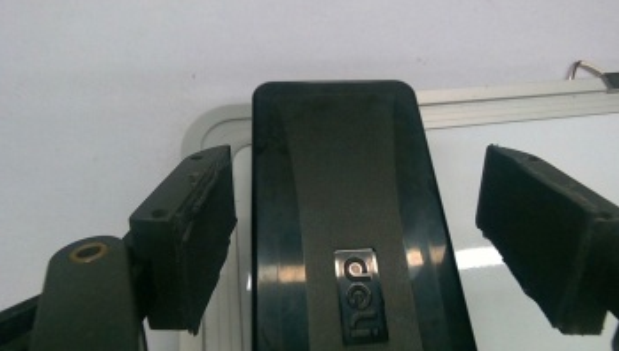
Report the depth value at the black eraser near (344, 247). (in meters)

0.092 meters

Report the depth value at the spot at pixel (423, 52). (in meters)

0.176 meters

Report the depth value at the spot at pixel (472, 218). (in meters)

0.134 meters

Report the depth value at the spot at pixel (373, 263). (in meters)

0.090 meters

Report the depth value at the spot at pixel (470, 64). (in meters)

0.173 meters

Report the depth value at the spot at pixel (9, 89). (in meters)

0.156 meters

